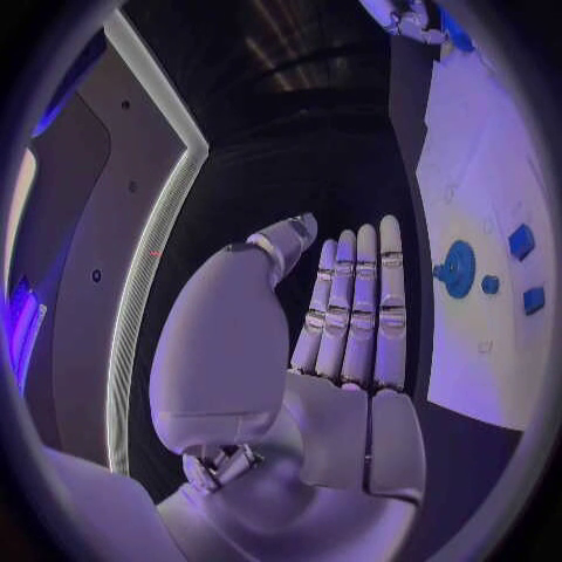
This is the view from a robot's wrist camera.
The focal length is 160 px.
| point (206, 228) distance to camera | 0.933 m |
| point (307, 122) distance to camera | 0.830 m |
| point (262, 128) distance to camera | 1.015 m |
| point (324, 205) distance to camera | 0.638 m |
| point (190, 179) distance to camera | 1.247 m |
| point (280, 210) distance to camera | 0.726 m |
